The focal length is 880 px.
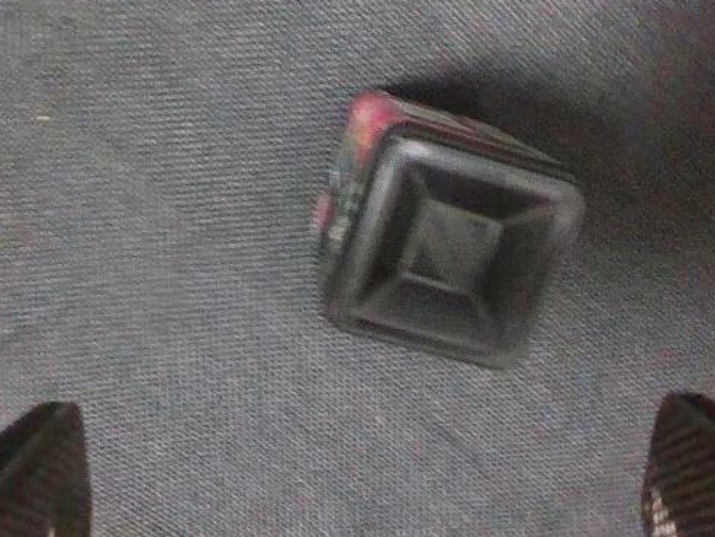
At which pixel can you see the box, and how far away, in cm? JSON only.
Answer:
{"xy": [447, 234], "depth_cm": 16.6}

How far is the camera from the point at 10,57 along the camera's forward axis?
0.737ft

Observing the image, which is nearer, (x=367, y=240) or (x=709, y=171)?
(x=367, y=240)

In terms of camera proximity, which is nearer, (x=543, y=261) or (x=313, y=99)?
(x=543, y=261)

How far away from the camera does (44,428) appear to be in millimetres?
99

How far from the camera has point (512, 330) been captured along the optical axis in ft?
0.56

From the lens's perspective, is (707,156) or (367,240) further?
(707,156)

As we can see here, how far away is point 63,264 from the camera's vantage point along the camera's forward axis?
0.791 feet

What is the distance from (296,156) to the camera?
0.24 meters

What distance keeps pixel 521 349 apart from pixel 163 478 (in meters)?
0.13

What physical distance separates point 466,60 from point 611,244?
6.7 cm

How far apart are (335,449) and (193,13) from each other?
129 millimetres

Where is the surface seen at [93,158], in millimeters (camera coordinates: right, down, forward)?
(-71, -29, 234)

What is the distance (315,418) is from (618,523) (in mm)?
99

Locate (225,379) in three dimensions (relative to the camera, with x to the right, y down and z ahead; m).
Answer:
(-0.038, 0.032, 0.254)

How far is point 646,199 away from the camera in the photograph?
0.25 meters

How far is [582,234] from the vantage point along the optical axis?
9.85 inches

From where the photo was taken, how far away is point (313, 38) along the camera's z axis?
230 mm
